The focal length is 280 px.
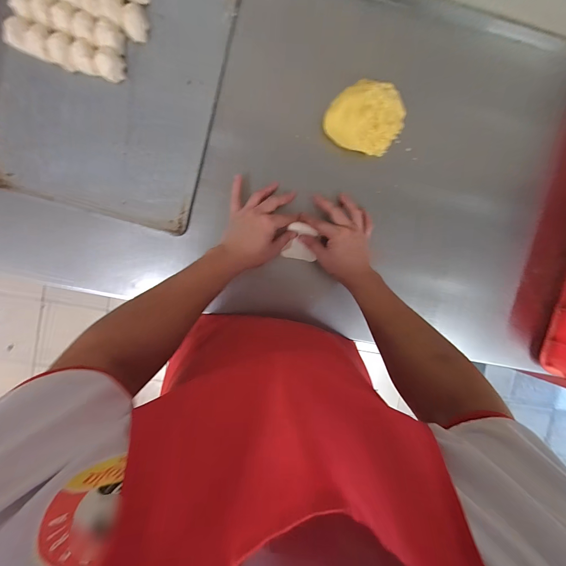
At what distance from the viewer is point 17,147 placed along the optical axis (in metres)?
0.467

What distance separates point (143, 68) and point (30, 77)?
0.178m

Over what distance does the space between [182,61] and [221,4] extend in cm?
11.6

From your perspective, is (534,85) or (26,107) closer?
(26,107)

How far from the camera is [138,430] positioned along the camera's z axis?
0.194 m

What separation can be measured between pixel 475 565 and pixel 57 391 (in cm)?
28.4

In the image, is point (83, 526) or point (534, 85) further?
point (534, 85)

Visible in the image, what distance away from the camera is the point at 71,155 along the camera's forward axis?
481mm

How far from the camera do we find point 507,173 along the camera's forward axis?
654 mm

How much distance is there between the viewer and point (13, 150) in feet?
1.533

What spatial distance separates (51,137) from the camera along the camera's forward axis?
0.472 m

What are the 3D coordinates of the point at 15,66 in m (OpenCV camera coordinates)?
(-0.432, -0.350, 0.452)

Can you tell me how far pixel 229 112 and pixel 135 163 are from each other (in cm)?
18.6

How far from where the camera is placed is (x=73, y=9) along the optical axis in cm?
44.1

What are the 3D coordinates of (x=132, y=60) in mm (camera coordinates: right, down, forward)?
(-254, -377, 474)

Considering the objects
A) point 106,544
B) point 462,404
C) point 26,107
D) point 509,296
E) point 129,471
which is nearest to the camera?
point 106,544

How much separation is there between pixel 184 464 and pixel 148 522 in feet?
0.102

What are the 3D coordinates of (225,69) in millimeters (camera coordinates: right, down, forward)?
(-100, -370, 486)

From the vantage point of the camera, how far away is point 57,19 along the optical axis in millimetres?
442

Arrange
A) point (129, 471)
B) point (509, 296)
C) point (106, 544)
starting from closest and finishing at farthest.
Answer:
1. point (106, 544)
2. point (129, 471)
3. point (509, 296)

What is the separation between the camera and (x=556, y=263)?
0.596 metres

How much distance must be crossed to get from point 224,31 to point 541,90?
2.165 feet

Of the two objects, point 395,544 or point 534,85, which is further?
point 534,85
